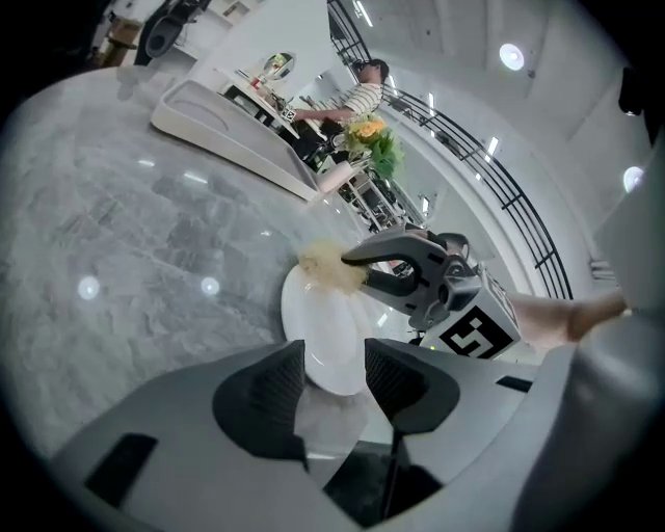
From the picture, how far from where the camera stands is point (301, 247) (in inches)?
8.20

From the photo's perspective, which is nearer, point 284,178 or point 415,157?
point 284,178

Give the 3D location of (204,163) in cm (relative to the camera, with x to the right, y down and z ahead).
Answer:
(-14.0, -11.1, 12.3)

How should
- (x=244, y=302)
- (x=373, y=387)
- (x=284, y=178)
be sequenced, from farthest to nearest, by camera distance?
(x=284, y=178), (x=244, y=302), (x=373, y=387)

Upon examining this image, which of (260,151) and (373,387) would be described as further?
(260,151)

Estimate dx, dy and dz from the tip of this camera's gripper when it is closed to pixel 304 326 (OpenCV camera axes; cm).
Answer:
(-3.4, 0.2, 2.6)

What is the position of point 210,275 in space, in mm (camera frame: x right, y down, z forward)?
(-82, 7, 89)

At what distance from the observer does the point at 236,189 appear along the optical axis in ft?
0.50

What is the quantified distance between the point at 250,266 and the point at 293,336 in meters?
0.07

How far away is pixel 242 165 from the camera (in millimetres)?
174

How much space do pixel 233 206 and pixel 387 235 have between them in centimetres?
15.8

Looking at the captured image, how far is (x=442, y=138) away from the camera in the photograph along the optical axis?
2490 mm

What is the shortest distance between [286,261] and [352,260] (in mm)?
72

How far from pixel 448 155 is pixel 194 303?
381.7 cm

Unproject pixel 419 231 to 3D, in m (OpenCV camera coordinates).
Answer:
(0.093, -0.038, 0.158)

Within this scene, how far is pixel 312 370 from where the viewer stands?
115 mm

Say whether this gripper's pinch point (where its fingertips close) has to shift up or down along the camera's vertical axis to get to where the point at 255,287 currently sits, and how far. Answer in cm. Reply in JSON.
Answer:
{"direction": "up", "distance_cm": 3.6}

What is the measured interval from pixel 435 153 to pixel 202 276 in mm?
3877

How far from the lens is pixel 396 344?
0.08m

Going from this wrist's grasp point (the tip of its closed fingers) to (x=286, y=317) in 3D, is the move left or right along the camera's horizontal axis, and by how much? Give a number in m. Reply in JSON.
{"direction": "left", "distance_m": 0.046}

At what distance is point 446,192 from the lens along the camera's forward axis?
2775mm

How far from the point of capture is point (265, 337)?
101mm

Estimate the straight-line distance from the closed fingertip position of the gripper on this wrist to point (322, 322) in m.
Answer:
0.05

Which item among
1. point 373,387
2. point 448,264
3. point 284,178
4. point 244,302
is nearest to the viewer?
point 373,387

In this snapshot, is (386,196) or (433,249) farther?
(386,196)

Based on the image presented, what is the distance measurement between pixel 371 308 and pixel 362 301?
4.1 cm

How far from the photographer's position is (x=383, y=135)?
14.20 inches
